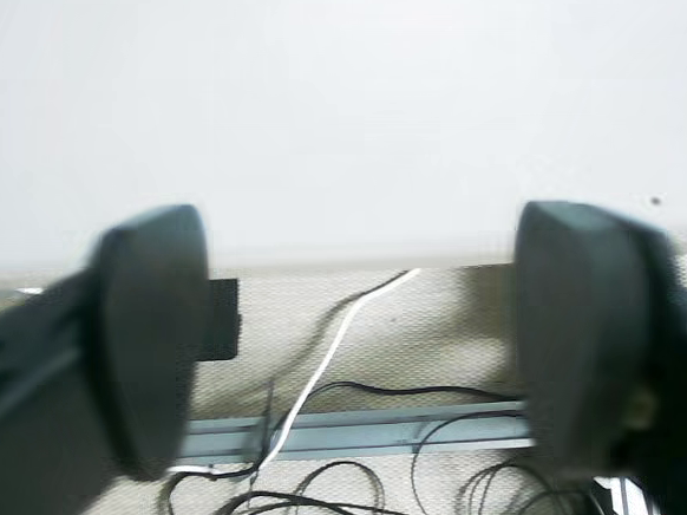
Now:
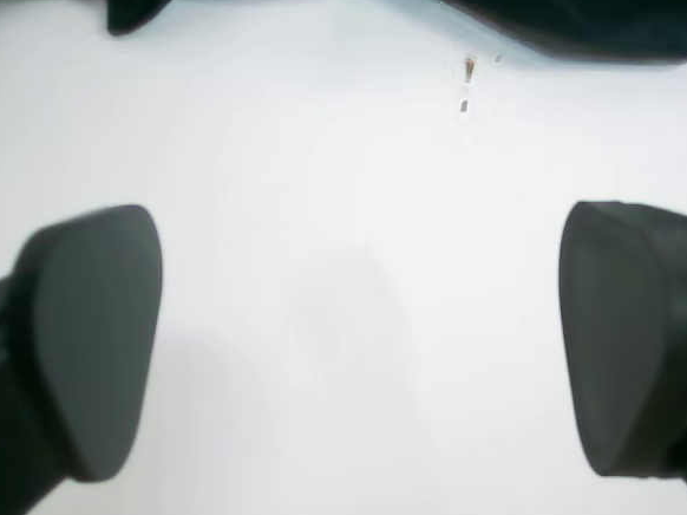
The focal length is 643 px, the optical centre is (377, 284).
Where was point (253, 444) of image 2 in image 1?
[292, 79]
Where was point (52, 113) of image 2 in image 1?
out of view
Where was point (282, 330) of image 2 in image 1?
out of view
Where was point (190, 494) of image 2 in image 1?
[242, 129]
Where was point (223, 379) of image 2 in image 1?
[256, 29]
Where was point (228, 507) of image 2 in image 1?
[278, 134]
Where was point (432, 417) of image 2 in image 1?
[453, 31]
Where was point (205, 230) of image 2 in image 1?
out of view
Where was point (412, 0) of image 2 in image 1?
out of view
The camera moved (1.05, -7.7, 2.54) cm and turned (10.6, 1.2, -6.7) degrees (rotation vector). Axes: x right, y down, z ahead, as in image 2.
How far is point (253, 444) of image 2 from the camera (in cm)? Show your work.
Same point in image 1: (292, 79)
Lens distortion: small
Corrected for the turn = (292, 79) rotated by (-10.6, -1.2, 6.7) degrees = (299, 195)
Parallax in y = 195 - 444 = -249 px
Pixels from centre = 195 - 284 = -89 px
Depth = (focal length · move down - pixels from centre · move ahead) / parallax = (643 · (-7.7) - (-89) · 2.54) / (-249) = (-4951.1 - (-226.06)) / (-249) = -4725.04 / (-249) = 19.0 cm
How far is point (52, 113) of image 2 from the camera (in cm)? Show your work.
Same point in image 1: out of view, so can't triangulate
Estimated depth ≈ 23.1 cm
